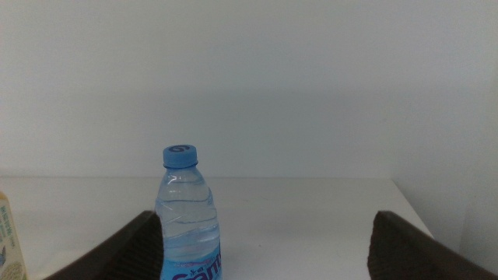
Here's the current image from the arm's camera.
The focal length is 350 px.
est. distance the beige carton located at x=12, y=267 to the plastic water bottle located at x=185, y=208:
19 cm
